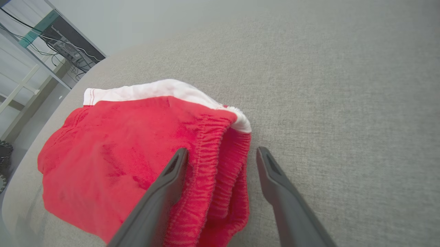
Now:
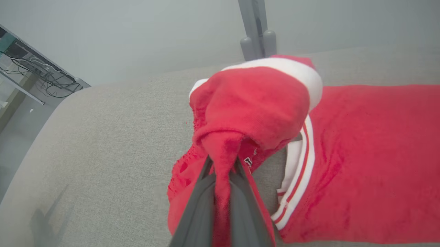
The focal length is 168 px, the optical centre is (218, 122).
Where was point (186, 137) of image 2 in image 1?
[271, 60]
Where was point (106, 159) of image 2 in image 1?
hidden
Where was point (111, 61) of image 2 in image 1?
[144, 35]
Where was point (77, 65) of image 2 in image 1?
[109, 41]
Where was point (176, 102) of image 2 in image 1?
[241, 33]
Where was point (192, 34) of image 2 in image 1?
out of view
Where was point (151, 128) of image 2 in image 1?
[211, 62]
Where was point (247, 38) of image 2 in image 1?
out of view
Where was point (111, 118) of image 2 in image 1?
[152, 66]
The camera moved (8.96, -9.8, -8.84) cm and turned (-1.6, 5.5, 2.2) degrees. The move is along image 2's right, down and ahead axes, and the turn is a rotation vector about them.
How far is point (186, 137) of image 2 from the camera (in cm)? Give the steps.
Same point in image 1: (271, 60)
Lens distortion: small
With the camera's turn undone = (271, 60) rotated by (1.6, -5.5, -2.2) degrees = (252, 55)
Parallax in y = 55 - 137 = -82 px
Pixels from centre = 55 - 122 = -67 px
Depth = (focal length · move down - pixels from centre · move ahead) / parallax = (168 · (-9.8) - (-67) · (-8.84)) / (-82) = (-1646.4 - 592.28) / (-82) = -2238.68 / (-82) = 27.3 cm
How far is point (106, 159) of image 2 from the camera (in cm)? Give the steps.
Same point in image 1: hidden, so can't triangulate
Estimated depth ≈ 30.9 cm
